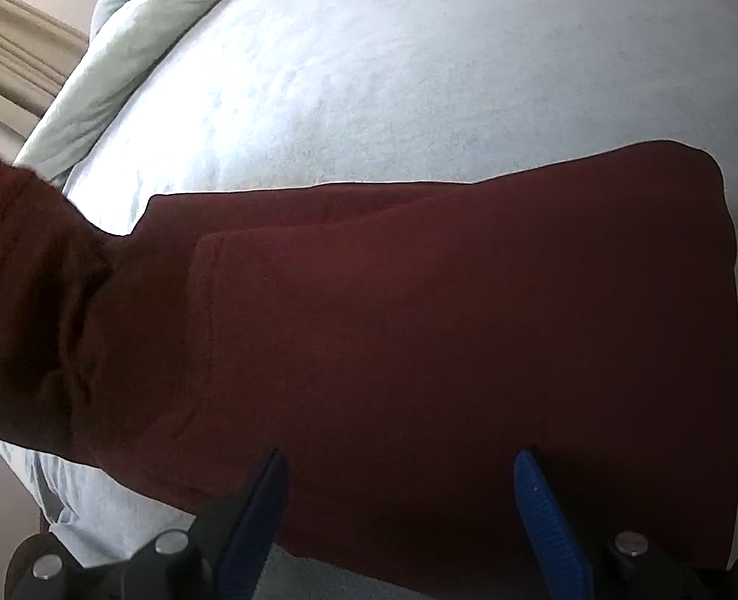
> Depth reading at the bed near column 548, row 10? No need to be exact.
24 cm.
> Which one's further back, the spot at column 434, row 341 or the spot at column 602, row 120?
the spot at column 602, row 120
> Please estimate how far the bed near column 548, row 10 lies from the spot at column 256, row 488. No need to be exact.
roughly 31 cm
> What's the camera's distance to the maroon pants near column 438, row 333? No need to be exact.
Roughly 14 cm from the viewpoint.
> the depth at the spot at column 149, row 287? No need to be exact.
Its depth is about 23 cm.
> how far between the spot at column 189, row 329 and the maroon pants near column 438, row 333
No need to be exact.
About 12 cm, straight-line.
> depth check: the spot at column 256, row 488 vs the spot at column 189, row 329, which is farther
I'd go with the spot at column 189, row 329.
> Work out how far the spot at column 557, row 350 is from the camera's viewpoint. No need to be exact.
About 12 cm.
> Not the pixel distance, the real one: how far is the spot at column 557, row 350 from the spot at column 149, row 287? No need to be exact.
Roughly 20 cm in a straight line.
